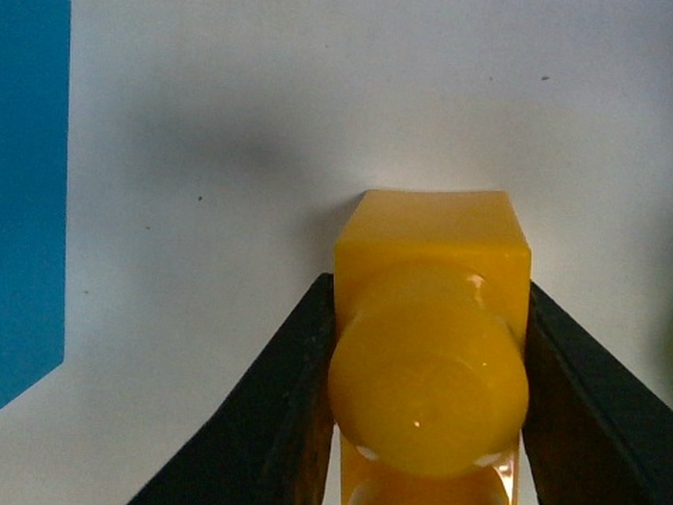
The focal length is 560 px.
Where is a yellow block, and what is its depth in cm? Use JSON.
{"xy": [432, 267], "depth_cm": 8.4}
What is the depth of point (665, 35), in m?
0.11
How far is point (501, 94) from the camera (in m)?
0.12
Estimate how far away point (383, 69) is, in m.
0.12
